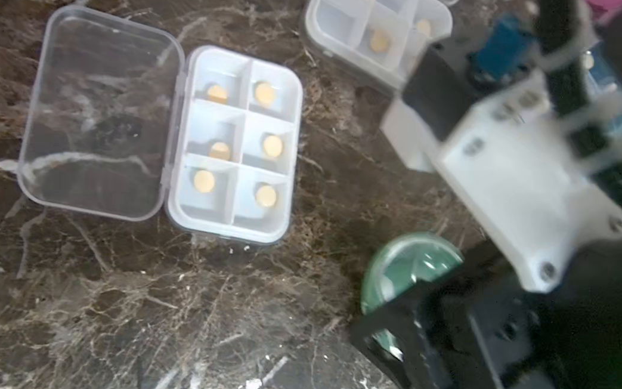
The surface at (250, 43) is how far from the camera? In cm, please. 24.4 cm
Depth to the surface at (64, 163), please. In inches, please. 7.2 in
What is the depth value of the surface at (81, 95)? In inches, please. 7.6 in
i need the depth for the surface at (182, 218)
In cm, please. 19.4 cm
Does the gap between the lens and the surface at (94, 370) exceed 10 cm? yes
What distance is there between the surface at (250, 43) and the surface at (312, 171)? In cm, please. 8.1 cm
